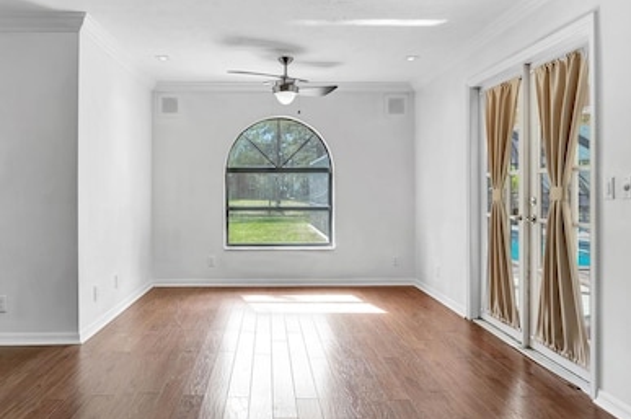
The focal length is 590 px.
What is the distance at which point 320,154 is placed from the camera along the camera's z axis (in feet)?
26.1

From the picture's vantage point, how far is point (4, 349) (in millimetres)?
4549

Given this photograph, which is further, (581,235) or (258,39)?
(258,39)

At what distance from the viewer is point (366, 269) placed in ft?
26.0

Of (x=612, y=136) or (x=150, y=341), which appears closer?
(x=612, y=136)

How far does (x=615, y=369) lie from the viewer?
136 inches

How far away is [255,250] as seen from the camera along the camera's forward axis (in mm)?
7799

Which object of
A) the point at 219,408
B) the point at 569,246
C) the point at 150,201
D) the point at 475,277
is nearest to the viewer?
the point at 219,408

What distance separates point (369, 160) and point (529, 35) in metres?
3.61

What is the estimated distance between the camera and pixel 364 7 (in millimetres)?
4471

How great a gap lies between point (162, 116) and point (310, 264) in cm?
274

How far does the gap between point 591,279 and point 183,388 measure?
2560 millimetres

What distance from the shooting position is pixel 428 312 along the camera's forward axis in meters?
6.24

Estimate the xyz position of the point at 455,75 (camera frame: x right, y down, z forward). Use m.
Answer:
(1.46, -1.40, 6.28)

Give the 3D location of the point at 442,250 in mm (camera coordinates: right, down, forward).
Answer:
(1420, 453, 6830)

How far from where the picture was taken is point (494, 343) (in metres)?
5.02

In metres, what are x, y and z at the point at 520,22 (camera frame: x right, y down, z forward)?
(1.55, -1.43, 4.58)

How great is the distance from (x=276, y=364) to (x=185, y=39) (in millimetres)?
3022

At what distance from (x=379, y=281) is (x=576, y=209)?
163 inches

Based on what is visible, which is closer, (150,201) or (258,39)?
(258,39)

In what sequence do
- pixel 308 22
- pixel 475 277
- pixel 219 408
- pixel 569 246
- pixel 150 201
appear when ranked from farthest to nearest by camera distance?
pixel 150 201
pixel 475 277
pixel 308 22
pixel 569 246
pixel 219 408

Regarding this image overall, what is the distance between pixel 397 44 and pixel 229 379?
3.47 m

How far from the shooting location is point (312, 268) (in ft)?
25.8
